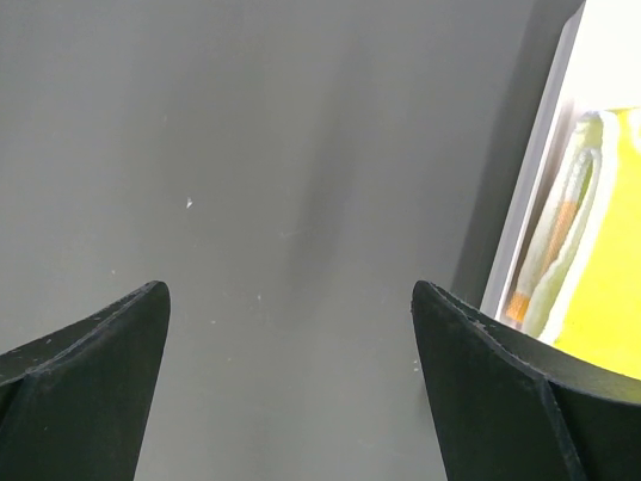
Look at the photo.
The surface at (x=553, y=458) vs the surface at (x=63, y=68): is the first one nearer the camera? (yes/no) yes
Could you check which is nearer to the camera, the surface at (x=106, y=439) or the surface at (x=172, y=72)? the surface at (x=106, y=439)
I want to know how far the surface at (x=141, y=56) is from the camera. approx. 30.7 cm
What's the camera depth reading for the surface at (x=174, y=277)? approx. 30.7 cm
